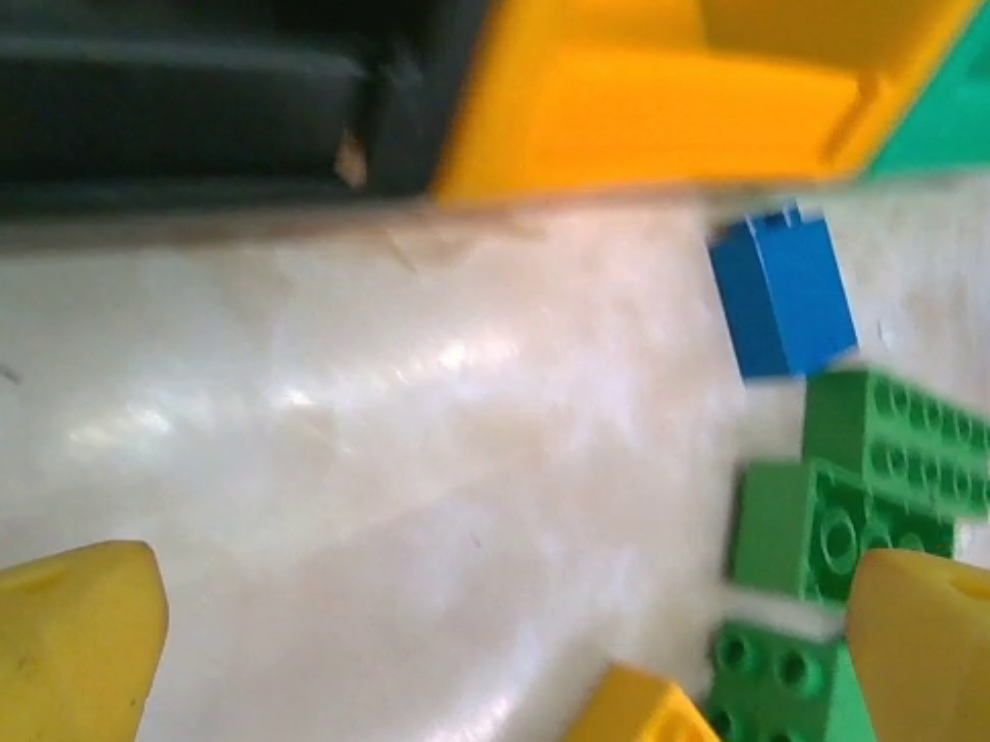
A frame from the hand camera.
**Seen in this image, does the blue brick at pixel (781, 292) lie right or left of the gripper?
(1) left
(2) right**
(2)

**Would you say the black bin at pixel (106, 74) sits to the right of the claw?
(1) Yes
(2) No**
(2)

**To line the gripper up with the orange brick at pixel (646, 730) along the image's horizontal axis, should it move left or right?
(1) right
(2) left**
(1)

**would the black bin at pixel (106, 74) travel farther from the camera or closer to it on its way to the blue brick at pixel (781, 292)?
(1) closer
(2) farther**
(2)

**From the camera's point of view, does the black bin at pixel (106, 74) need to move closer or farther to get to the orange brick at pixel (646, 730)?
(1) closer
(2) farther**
(2)

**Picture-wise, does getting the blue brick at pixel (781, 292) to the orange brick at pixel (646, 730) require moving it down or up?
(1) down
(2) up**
(1)

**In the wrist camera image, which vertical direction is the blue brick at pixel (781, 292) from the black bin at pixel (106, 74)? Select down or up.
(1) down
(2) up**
(1)

